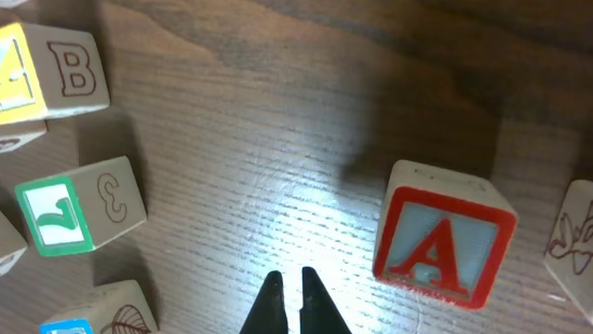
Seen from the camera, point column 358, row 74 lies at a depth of 4.5 inches.
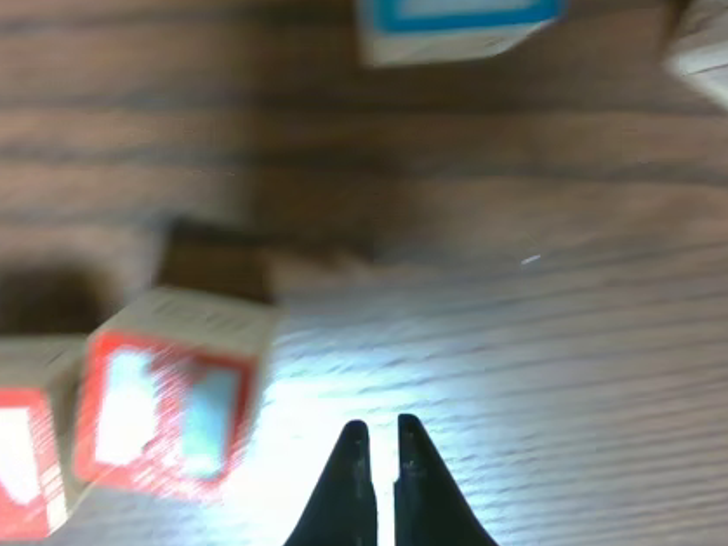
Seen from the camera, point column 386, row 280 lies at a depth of 5.1 inches.
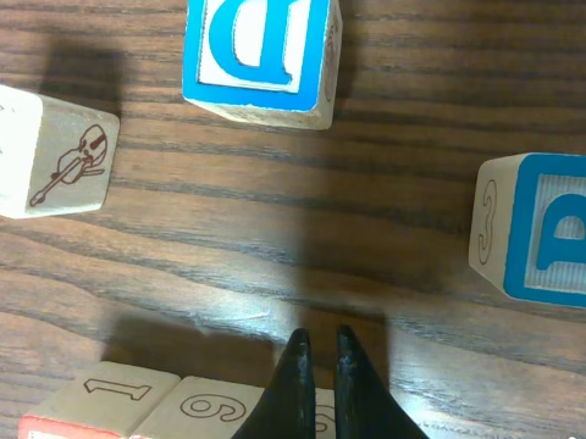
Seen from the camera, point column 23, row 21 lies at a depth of 5.0 inches.
